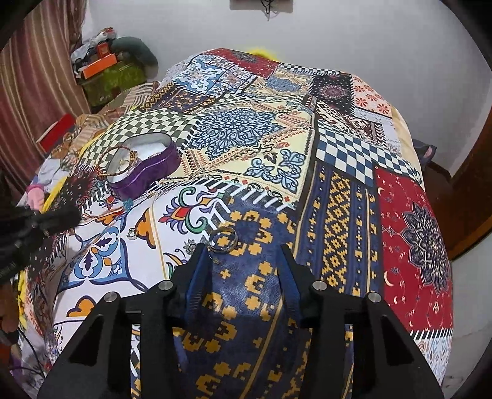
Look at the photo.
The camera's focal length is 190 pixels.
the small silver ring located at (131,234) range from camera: 143 millimetres.
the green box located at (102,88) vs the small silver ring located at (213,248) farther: The green box.
